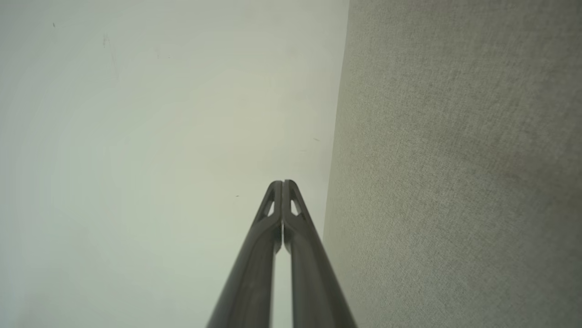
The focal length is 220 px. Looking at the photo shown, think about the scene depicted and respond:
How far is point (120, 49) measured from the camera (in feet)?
1.121

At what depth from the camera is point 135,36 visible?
1.106 ft

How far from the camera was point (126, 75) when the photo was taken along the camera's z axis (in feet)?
1.176

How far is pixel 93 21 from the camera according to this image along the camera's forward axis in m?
0.321
